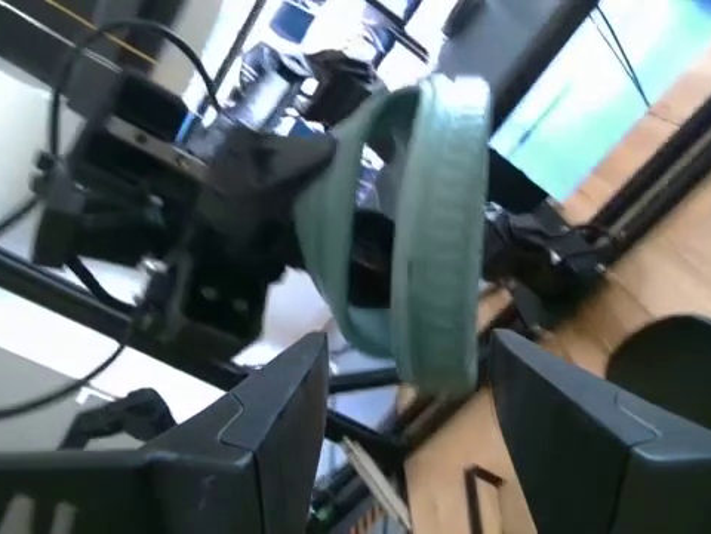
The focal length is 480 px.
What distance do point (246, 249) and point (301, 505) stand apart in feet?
0.57

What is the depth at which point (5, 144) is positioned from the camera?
9.669 ft

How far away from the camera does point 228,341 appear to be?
0.25 meters

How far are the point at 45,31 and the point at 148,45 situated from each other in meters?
0.56

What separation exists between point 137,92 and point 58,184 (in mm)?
74

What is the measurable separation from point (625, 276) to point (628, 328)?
0.240ft

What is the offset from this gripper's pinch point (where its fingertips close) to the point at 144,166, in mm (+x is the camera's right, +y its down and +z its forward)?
(-126, -72, 151)

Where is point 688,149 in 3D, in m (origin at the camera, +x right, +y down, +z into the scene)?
(0.409, -0.145, 0.574)

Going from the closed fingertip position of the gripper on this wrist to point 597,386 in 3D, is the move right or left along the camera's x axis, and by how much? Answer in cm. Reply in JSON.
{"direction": "right", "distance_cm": 2.5}

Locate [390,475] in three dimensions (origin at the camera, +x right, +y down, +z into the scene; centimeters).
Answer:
(5.4, 32.1, 73.8)

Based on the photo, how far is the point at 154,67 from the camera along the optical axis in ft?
9.34

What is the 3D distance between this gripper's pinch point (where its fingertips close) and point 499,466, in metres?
0.54

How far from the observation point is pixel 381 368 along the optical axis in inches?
26.74

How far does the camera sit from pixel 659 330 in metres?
0.29

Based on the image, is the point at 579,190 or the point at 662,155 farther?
the point at 579,190

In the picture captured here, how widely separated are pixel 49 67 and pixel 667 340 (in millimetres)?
3461

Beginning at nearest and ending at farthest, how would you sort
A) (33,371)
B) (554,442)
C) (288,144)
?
(554,442), (288,144), (33,371)

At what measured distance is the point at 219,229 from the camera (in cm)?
23.8

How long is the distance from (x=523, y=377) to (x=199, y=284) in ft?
0.63

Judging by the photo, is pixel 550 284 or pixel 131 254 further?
pixel 550 284

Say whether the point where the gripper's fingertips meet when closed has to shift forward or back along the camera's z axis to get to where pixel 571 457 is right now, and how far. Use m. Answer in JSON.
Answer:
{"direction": "back", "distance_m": 0.038}

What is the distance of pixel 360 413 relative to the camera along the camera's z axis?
0.75m

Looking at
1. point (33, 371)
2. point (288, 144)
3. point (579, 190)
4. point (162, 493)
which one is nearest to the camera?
point (162, 493)

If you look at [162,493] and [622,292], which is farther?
[622,292]

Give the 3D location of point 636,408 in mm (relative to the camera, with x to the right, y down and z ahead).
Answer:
(40, 20, 67)

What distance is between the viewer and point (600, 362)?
1.728 feet

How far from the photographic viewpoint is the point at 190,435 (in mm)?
61
